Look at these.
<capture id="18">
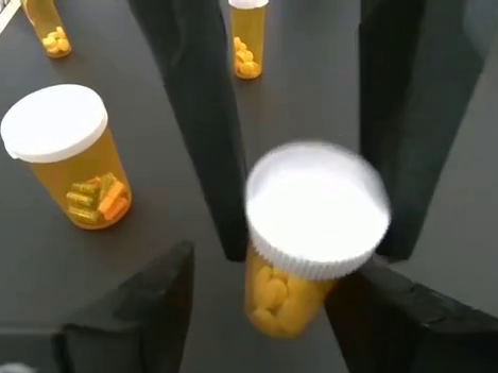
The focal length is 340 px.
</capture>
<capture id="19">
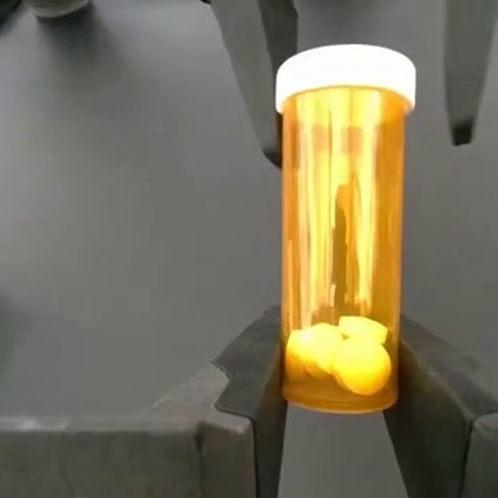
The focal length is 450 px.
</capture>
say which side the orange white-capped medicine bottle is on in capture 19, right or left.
Right.
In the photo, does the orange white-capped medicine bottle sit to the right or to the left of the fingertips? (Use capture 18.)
Left.
